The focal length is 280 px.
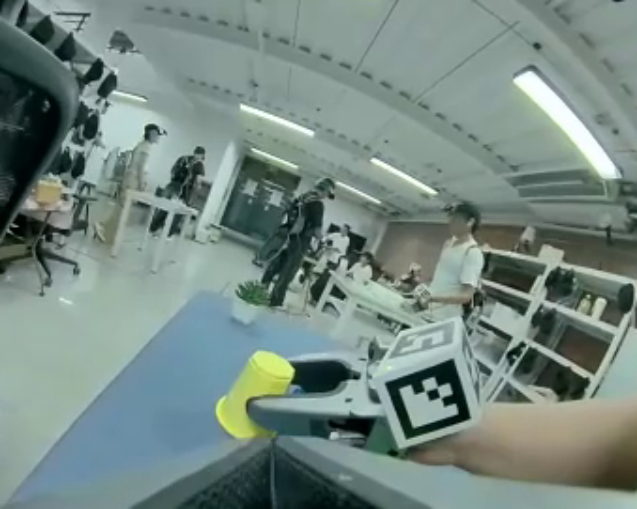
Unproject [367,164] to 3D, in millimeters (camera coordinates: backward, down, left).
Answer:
(-5018, -1584, -871)

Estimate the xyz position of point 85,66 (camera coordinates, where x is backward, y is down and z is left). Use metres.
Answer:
(-1.791, -1.757, 1.919)

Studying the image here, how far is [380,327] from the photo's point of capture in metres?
2.235

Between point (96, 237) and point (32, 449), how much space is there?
10.210ft

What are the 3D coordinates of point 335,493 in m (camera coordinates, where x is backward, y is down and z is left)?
(-0.063, 0.065, -0.007)

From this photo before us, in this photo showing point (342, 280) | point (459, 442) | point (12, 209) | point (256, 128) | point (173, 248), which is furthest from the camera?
point (256, 128)

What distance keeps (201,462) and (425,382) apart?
0.165 metres

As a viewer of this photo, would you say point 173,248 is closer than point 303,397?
No

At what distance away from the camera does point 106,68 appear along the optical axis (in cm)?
199.9

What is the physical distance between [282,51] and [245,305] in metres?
3.373

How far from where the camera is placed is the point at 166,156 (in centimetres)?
460.7

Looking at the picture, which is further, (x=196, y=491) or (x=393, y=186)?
(x=393, y=186)

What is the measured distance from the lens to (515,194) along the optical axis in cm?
381.2

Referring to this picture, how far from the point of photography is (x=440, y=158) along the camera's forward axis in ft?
13.595

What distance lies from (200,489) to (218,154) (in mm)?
5272

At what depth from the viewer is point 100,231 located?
2871 mm

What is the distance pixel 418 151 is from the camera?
426.3 cm

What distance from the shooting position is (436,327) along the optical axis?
0.241 metres

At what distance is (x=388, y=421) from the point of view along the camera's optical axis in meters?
0.191

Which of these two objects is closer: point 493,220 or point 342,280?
point 342,280

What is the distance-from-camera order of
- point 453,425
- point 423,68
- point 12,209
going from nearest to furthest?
1. point 453,425
2. point 12,209
3. point 423,68

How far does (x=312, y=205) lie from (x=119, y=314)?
2165mm

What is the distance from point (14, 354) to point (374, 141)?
16.559 feet
